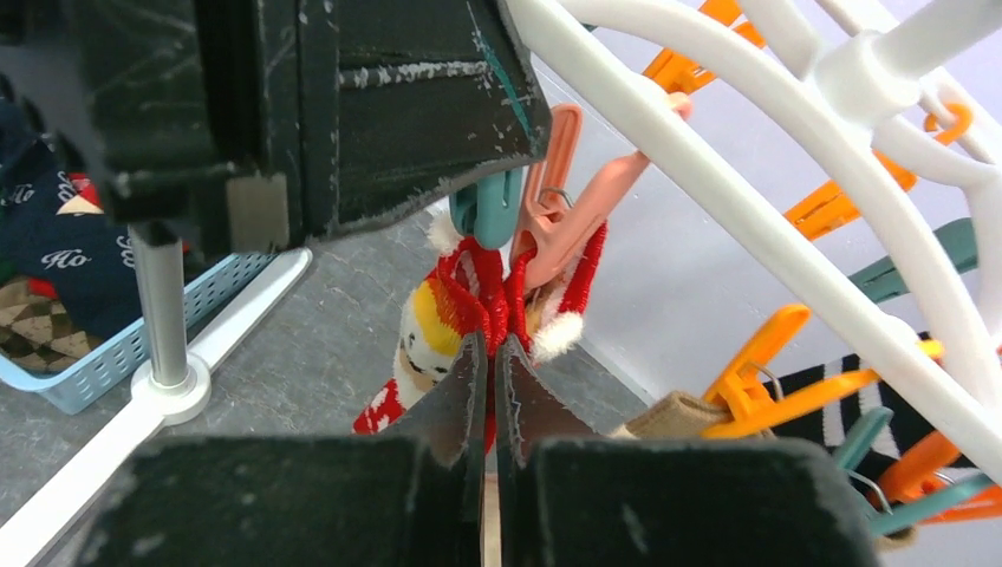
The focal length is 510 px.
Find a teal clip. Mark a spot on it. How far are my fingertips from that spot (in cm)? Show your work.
Where the fingertips would meet: at (493, 342), depth ~ 15.0 cm
Teal clip: at (485, 203), depth ~ 12.9 cm
Ahead = object depth - fingertip depth = 12.9 - 15.0 = -2.1 cm
Right of the fingertips ~ -0.2 cm
Down from the fingertips ~ -3.7 cm
Total distance = sqrt(ahead**2 + right**2 + down**2) = sqrt((-2.1)**2 + (-0.2)**2 + (-3.7)**2) = 4.3 cm
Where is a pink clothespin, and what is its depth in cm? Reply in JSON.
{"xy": [554, 229], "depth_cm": 14.1}
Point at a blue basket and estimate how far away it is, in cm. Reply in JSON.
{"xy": [71, 389], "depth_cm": 36.7}
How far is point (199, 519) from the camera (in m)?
0.031
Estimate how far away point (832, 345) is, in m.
0.519
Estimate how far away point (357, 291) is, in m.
0.573
